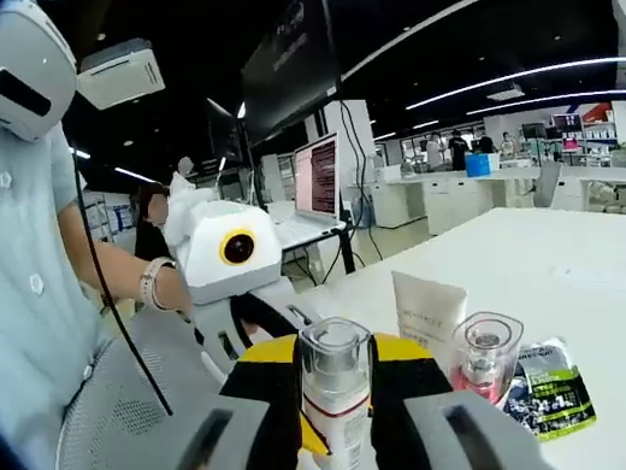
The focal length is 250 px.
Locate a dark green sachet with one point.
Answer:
(548, 386)

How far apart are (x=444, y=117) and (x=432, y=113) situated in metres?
0.298

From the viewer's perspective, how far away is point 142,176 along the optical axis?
13.877 ft

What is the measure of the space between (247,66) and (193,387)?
1033 millimetres

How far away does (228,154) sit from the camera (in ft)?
5.000

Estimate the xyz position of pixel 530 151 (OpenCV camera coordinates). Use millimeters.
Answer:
(4421, -1688, 3561)

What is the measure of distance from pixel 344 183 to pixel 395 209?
1.119m

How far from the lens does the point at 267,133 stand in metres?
0.756

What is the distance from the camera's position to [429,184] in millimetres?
2799

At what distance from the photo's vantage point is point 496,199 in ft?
7.686

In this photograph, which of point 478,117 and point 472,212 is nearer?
point 472,212

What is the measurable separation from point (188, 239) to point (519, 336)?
0.216 m

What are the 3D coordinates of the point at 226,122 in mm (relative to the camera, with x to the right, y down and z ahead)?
(-583, -729, 1490)

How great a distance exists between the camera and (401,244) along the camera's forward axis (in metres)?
2.934

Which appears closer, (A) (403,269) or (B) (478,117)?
(A) (403,269)

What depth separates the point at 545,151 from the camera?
320.5 cm

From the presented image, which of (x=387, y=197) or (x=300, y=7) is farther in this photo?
(x=387, y=197)

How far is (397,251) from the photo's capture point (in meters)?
2.722
